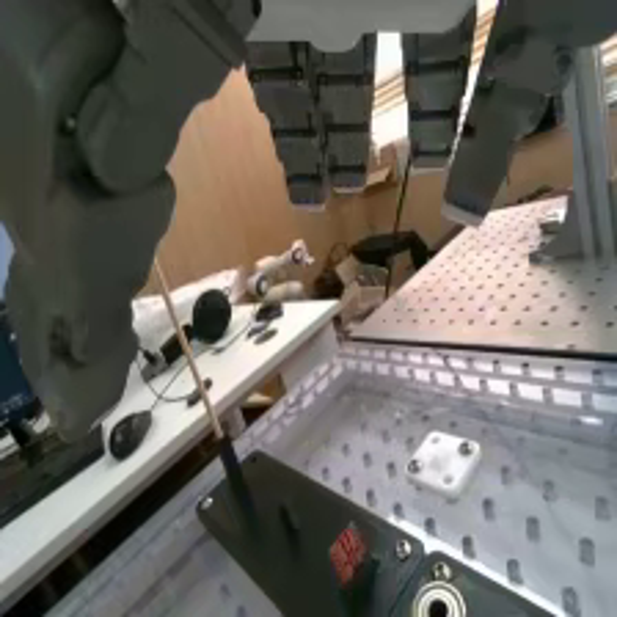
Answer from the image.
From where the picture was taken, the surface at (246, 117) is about 295.8 centimeters away.
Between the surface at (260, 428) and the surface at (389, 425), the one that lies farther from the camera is the surface at (260, 428).
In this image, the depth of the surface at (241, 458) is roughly 38.5 centimeters.
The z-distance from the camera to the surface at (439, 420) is 30.7 centimeters.
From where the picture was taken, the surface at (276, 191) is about 315.0 centimeters away.
